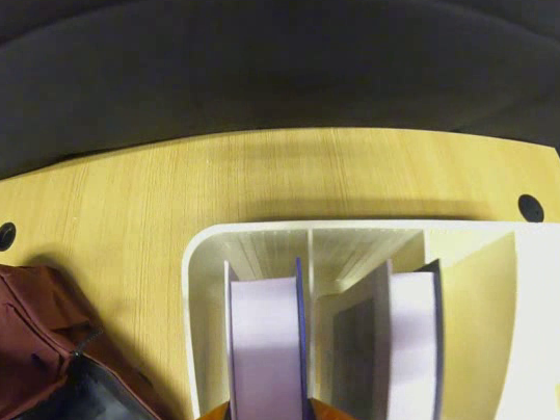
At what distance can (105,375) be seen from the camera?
0.281 metres

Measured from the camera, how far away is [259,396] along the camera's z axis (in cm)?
12.6

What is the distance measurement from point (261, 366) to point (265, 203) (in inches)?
12.12

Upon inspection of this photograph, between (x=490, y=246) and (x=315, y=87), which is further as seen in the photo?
(x=315, y=87)

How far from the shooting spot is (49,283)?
1.072 ft

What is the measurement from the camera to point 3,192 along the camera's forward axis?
1.516ft

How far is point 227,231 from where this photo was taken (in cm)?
21.4

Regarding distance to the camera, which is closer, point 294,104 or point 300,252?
point 300,252

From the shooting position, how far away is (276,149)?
466mm

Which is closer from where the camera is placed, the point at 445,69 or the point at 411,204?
the point at 445,69

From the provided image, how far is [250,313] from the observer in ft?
0.483

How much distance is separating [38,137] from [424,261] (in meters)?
0.436

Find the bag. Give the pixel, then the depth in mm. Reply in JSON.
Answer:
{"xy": [6, 352], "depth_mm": 260}

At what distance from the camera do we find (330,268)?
0.300 m

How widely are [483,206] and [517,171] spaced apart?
0.125 meters

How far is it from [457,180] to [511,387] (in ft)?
1.090

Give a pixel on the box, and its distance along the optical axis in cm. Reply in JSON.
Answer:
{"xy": [204, 300], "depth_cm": 23.5}

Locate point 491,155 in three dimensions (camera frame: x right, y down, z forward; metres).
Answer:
(0.340, -0.115, 0.464)

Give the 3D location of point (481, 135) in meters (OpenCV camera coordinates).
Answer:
(0.332, -0.154, 0.478)
